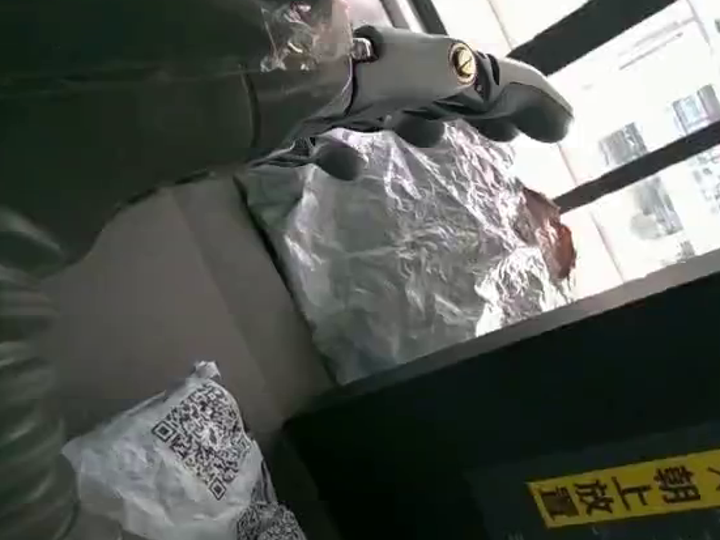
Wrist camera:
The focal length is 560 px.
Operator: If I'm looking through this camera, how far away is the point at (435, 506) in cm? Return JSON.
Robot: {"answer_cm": 27}
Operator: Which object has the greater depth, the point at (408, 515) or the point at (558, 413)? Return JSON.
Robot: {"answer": "point at (408, 515)"}
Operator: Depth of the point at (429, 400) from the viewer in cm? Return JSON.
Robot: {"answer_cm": 26}
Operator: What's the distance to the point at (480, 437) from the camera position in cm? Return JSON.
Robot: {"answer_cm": 25}
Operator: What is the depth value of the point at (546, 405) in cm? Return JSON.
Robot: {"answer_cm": 22}
